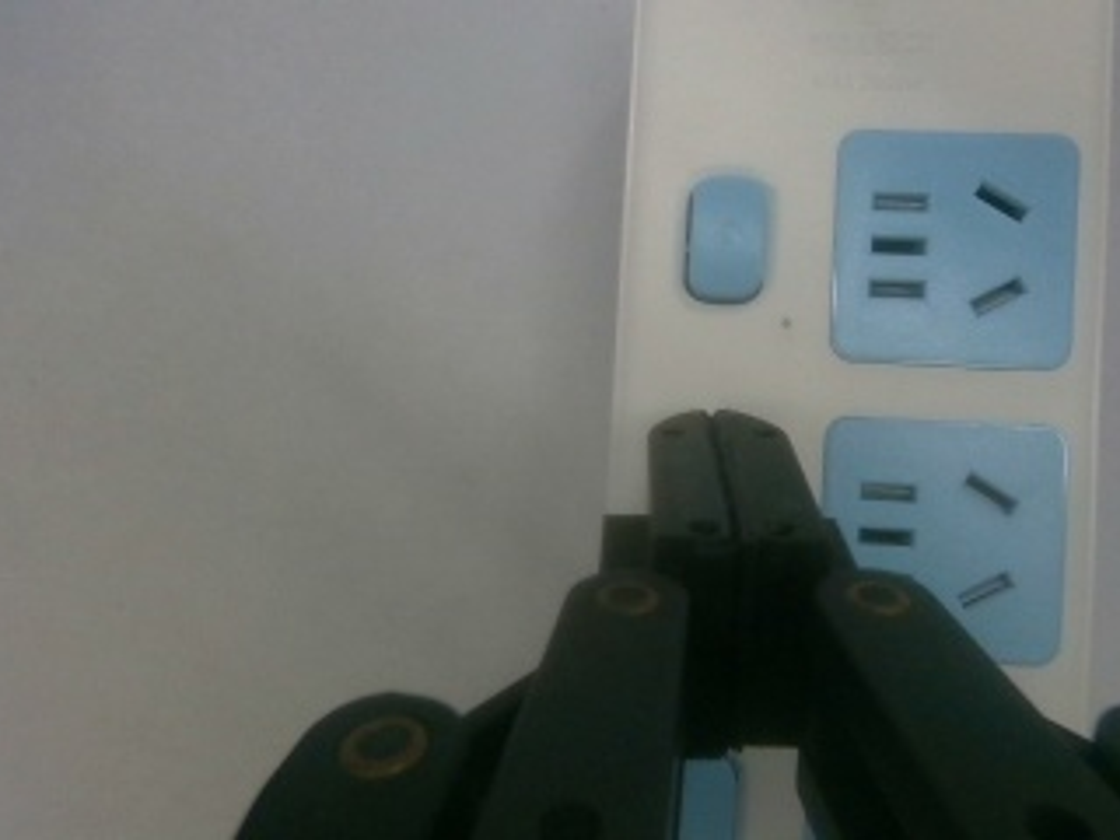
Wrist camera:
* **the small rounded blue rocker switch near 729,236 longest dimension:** 19 mm.
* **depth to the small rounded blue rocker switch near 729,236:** 111 mm.
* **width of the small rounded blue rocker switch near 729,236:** 12 mm.
